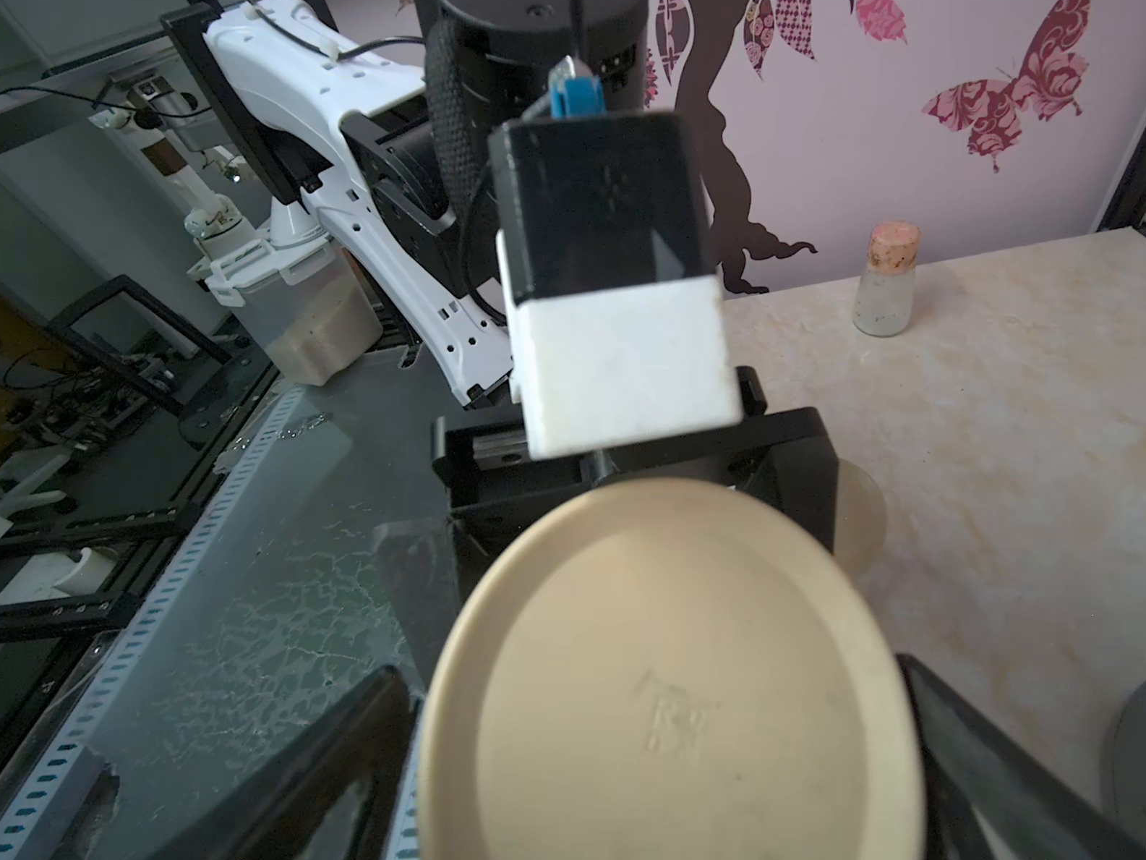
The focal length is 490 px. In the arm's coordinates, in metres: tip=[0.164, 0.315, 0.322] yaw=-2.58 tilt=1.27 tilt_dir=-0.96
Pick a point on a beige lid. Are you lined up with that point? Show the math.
Beige lid: pixel (670, 701)
Where the gripper would land if it went straight down: (649, 690)
Gap right in the image ≈ 0.006 m
Gap up in the image ≈ -0.006 m
Image right, in the arm's axes = (cos(yaw), sin(yaw)) = (cos(-2.58), sin(-2.58)) = (-0.846, -0.533)
Image up, in the arm's axes = (-sin(yaw), cos(yaw)) = (0.533, -0.846)
Move = gap right × image right + gap up × image up = 0.006 × (-0.846, -0.533) + (-0.006) × (0.533, -0.846) = (-0.008, 0.002) m
Target = tip + move = (0.164, 0.315) + (-0.008, 0.002) = (0.156, 0.317) m
Distance to move = √((-0.008)² + 0.002²) = 0.008 m
Lined up (within 0.02 m)? 0.008 < 0.02, so yes
